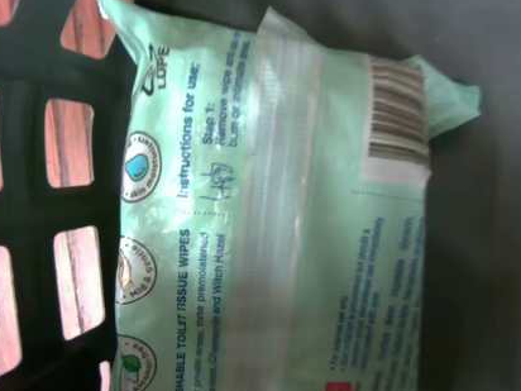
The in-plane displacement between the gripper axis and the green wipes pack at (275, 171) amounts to 0.005 meters to the left and 0.049 meters up.
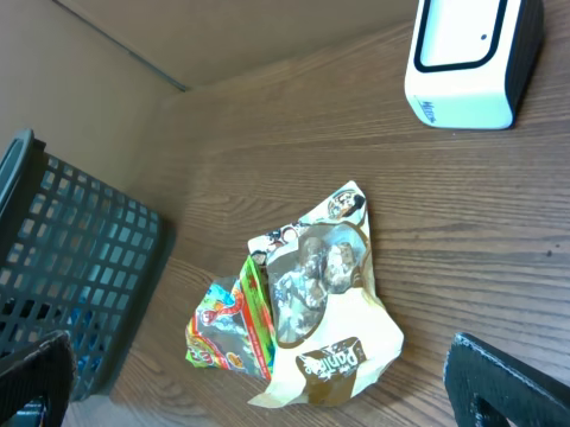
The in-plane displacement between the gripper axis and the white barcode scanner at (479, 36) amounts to 0.179 meters to the right and 0.072 meters up.
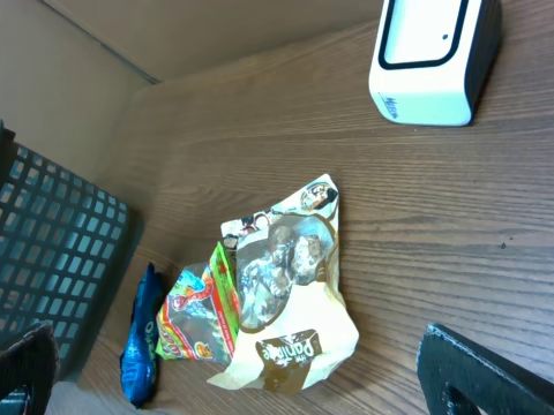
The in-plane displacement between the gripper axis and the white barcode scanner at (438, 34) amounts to 0.170 meters to the right and 0.073 meters up.
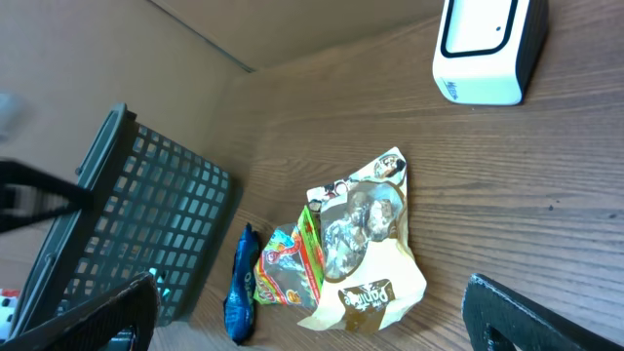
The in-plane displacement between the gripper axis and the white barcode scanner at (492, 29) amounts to 0.180 meters to the right and 0.072 meters up.
